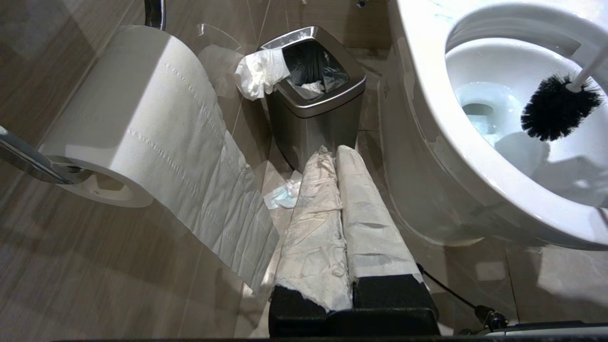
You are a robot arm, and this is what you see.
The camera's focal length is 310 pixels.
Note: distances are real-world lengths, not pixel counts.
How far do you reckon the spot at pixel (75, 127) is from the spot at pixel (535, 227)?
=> 17.1 inches
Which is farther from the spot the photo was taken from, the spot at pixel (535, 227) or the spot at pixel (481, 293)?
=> The spot at pixel (481, 293)
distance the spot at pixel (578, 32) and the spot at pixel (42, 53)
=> 28.9 inches
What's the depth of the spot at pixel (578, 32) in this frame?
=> 20.5 inches
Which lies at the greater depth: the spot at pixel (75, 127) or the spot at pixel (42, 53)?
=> The spot at pixel (42, 53)
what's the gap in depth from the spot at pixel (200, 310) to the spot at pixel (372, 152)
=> 16.1 inches
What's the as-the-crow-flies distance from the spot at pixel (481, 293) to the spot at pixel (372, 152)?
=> 17.8 inches
